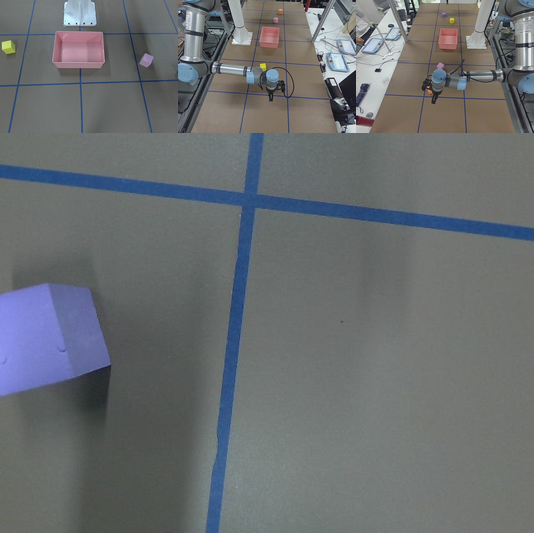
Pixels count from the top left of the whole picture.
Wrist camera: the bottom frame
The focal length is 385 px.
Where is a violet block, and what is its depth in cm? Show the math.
Pixel: (46, 337)
Opposite edges: (32, 286), (56, 383)
Size in the image = √((56 − 32)² + (383 − 286)²) = 100 px
True size ≈ 6.0 cm
Distance from the camera = focal length × true size / size in the image = 385 × 6.0 / 100 = 23.1 cm
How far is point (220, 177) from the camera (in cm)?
29.3
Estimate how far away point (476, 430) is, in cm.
30.8
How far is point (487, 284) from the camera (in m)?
0.30
